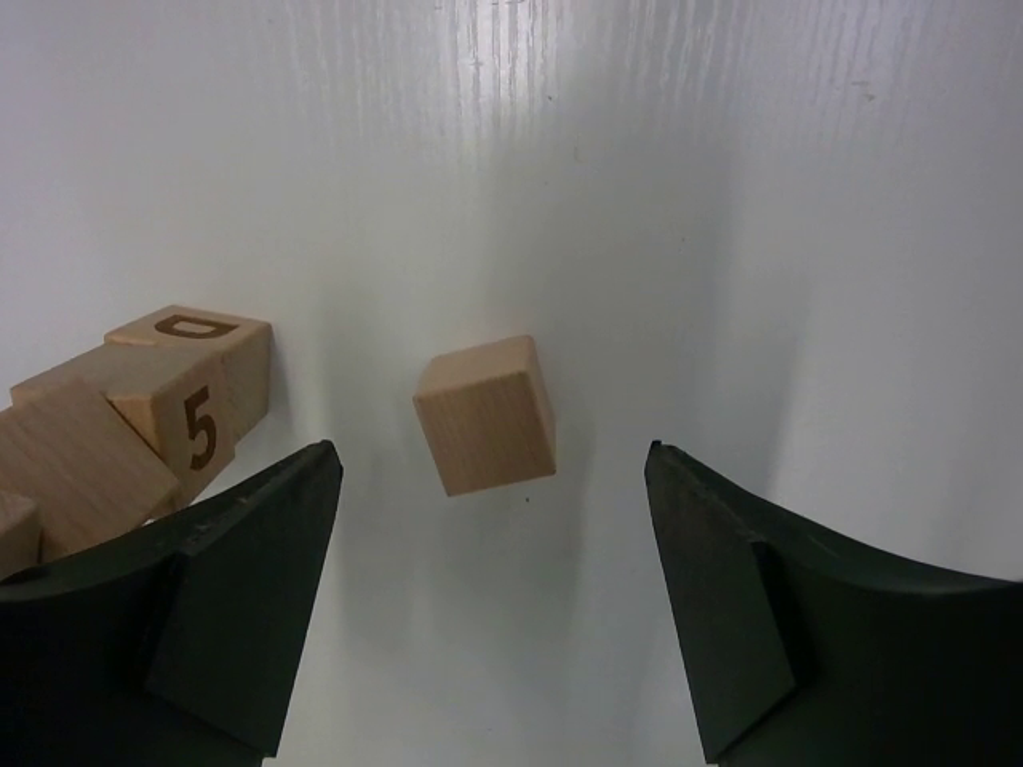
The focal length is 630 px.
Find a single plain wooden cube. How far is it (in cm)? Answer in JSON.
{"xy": [485, 413], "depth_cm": 15.2}
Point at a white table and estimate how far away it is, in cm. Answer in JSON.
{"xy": [718, 194], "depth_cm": 15.8}
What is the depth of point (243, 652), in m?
0.099
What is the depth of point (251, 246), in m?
0.169
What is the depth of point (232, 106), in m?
0.157
